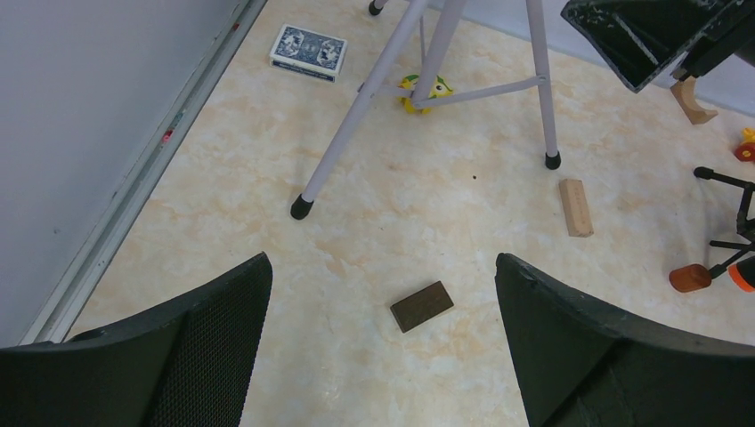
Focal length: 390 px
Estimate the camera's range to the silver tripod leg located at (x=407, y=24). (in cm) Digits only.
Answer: 30.9
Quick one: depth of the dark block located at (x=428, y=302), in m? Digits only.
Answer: 0.398
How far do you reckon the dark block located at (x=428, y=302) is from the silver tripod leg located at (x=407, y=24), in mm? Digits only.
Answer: 261
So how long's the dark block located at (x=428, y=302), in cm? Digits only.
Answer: 6.1
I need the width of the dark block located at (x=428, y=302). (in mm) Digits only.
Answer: 30
